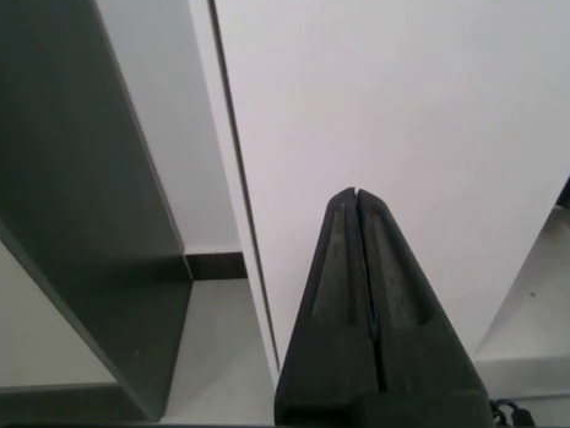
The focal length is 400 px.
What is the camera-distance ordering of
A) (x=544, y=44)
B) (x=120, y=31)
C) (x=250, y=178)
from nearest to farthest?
(x=544, y=44) → (x=250, y=178) → (x=120, y=31)

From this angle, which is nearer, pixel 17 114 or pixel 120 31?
pixel 17 114

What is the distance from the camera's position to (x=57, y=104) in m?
0.38

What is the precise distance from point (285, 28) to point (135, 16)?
0.32 metres

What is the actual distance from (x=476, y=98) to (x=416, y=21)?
6.3 centimetres

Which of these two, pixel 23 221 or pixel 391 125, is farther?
pixel 23 221

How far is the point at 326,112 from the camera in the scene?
9.47 inches

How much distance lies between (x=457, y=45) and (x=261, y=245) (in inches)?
7.76

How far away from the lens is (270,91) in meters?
0.23

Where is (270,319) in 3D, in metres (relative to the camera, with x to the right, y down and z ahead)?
(-0.013, 0.105, 0.400)

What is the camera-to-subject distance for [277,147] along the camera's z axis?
258 mm

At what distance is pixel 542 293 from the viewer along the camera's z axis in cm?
50.8

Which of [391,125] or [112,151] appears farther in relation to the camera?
[112,151]

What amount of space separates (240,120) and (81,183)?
0.24m

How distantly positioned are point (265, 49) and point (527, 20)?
0.14m

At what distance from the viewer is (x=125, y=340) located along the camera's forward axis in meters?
0.48

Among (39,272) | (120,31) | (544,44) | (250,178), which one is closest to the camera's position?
(544,44)

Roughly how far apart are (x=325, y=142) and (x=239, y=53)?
7.4 centimetres

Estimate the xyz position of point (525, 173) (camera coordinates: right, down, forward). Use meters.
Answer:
(0.172, -0.029, 0.267)

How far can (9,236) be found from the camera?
1.052 feet

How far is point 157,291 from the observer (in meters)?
0.58

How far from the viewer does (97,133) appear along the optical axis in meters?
0.44

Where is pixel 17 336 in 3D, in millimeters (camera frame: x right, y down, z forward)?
(-261, 121, 414)
